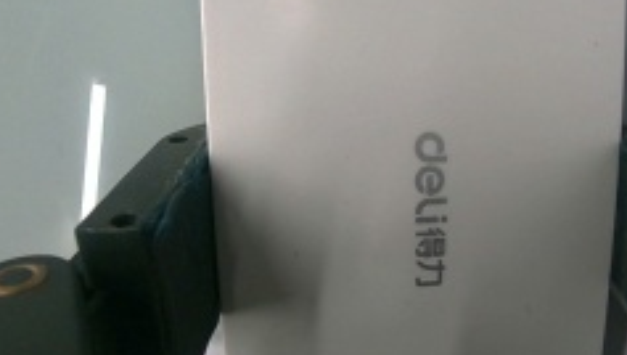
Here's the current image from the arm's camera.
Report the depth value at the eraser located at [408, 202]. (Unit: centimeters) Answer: 8.4 cm.
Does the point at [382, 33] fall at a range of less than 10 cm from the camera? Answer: Yes.
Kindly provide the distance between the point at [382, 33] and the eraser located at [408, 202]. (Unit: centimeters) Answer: 2.5 cm.
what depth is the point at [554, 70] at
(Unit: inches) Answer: 3.2 in.
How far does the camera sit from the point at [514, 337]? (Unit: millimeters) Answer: 86 mm.
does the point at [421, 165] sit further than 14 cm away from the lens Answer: No.
